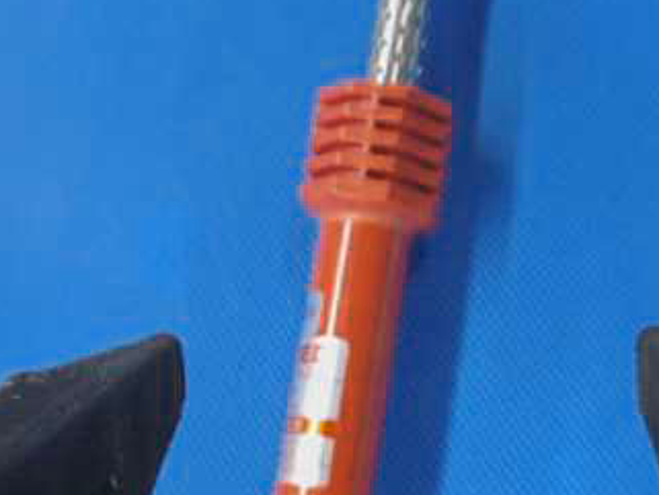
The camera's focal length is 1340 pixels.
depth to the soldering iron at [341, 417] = 22.1 cm.
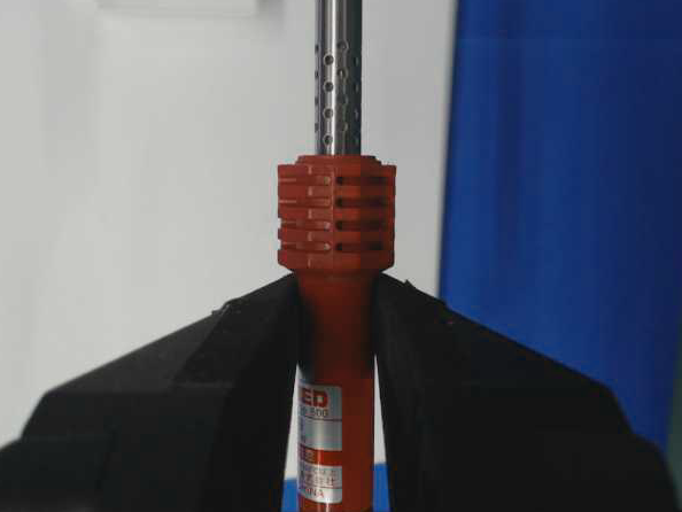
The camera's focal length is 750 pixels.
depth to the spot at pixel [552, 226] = 37.2 cm.
